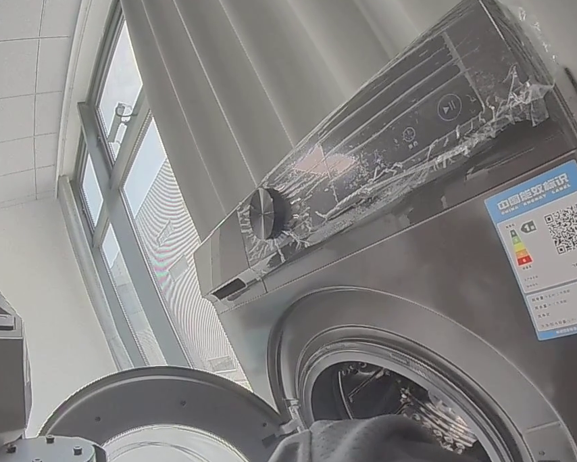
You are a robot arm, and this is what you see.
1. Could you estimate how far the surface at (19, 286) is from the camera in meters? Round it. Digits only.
3.2
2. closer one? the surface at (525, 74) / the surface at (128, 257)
surface at (525, 74)
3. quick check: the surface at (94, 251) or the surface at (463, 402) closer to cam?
surface at (463, 402)
